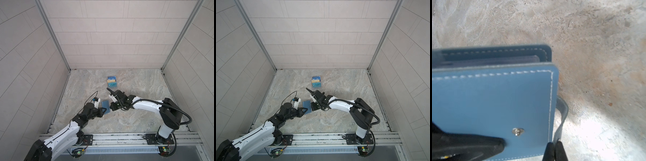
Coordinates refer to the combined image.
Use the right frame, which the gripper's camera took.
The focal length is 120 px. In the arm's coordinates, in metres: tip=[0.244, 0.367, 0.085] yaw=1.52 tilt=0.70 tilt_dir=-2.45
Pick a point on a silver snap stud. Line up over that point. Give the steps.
Silver snap stud: at (518, 131)
Spot straight below the gripper: (578, 122)
Gap right in the image ≈ -0.017 m
Gap up in the image ≈ 0.015 m, ignoring height (the point only appears below the landing spot because of the viewpoint)
Image right, in the arm's axes = (cos(yaw), sin(yaw)) = (cos(1.52), sin(1.52)) = (0.051, 0.999)
Image up, in the arm's axes = (-sin(yaw), cos(yaw)) = (-0.999, 0.051)
Move = gap right * image right + gap up * image up = -0.017 * (0.051, 0.999) + 0.015 * (-0.999, 0.051) = (-0.016, -0.016) m
Goal = tip + move = (0.244, 0.367) + (-0.016, -0.016) = (0.228, 0.351) m
Distance to move = sqrt((-0.016)^2 + (-0.016)^2) = 0.023 m
Lined up before moving (within 0.02 m)? 0.023 >= 0.02, so no
